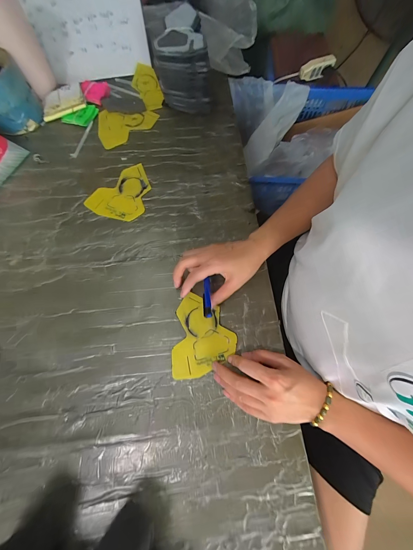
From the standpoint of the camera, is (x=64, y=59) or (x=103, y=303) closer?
(x=103, y=303)

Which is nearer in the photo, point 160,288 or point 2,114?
point 160,288

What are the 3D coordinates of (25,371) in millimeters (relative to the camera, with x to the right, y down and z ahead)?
(-268, 143, 346)

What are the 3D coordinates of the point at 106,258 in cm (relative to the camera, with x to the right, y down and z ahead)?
(-17.6, -2.8, 40.9)

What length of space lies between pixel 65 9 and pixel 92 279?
0.566 metres

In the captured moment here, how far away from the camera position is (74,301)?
38.3 centimetres

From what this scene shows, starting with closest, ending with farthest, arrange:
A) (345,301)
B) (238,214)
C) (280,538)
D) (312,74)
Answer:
(345,301), (280,538), (238,214), (312,74)

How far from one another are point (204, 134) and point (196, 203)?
173 millimetres

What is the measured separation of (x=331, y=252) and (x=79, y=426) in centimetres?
39.4

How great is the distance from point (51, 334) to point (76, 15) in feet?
2.119

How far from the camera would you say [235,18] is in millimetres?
572

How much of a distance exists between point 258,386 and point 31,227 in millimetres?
462

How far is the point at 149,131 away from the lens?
19.68 inches

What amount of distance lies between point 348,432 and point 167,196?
459 millimetres

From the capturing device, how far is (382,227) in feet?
0.622

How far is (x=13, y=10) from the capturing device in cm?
39.0

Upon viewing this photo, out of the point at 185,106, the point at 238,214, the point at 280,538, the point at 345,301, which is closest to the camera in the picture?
the point at 345,301

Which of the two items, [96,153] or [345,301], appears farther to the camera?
[96,153]

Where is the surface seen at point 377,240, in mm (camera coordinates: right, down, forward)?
(142, -29, 194)

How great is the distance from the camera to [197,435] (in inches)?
12.67

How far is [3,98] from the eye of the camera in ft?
1.384

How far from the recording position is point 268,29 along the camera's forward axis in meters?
0.980

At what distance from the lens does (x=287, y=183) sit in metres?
0.698
